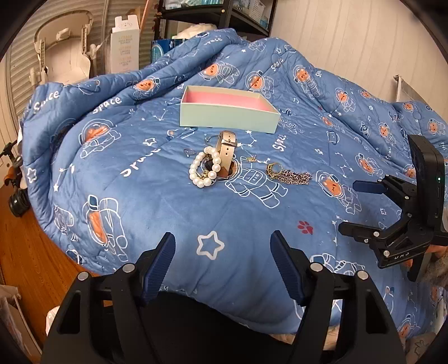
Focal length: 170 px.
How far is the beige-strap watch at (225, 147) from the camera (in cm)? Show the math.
Real size ≈ 5.8 cm
Edges: (217, 175), (230, 131)
Size in the image = √((230 − 217)² + (175 − 131)²) = 46 px
Depth = focal length × real size / size in the image = 170 × 5.8 / 46 = 21.4 cm
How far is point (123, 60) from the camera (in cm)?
42.5
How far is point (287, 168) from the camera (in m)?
0.265
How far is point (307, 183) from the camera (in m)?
0.247
